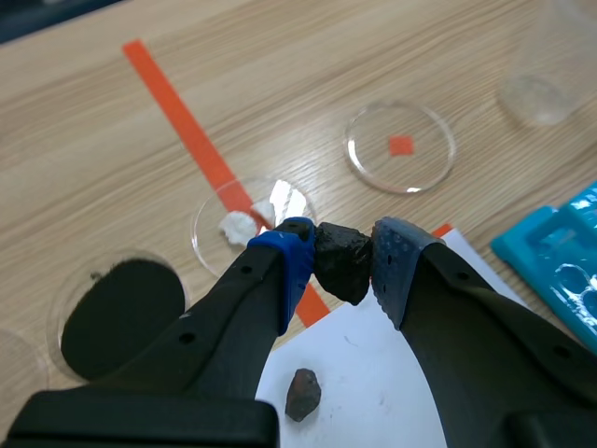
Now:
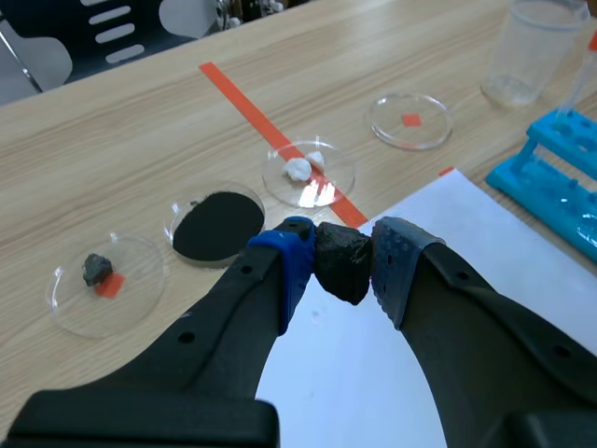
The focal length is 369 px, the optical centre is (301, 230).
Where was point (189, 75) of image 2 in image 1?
[108, 60]
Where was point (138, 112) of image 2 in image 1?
[32, 120]
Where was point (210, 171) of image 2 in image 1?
[122, 222]
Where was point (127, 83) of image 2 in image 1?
[19, 71]
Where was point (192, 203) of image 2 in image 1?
[93, 277]
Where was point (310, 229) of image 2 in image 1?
on the gripper
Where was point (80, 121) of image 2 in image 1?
out of view
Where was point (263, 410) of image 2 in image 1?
on the gripper
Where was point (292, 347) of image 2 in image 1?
out of view
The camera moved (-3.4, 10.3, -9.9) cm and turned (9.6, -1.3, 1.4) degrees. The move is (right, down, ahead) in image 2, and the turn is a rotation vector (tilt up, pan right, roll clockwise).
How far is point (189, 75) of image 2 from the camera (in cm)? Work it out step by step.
Match in image 1: (108, 60)
Lens distortion: small
Without the rotation = (108, 60) rotated by (-9.6, 1.3, -1.4) degrees = (126, 136)
Parallax in x = 126 − 189 = -63 px
Pixels from centre = 126 − 301 = -175 px
Depth = (focal length × move right − pixels from centre × move ahead) / parallax = (369 × (-3.4) − (-175) × (-9.9)) / (-63) = (-1254.6 − 1732.5) / (-63) = -2987.1 / (-63) = 47.4 cm
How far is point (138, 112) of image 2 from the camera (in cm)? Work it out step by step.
Match in image 1: (32, 120)
Lens distortion: small
Without the rotation = (32, 120) rotated by (-9.6, 1.3, -1.4) degrees = (51, 192)
Parallax in x = 51 − 138 = -87 px
Pixels from centre = 51 − 301 = -250 px
Depth = (focal length × move right − pixels from centre × move ahead) / parallax = (369 × (-3.4) − (-250) × (-9.9)) / (-87) = (-1254.6 − 2475) / (-87) = -3729.6 / (-87) = 42.9 cm
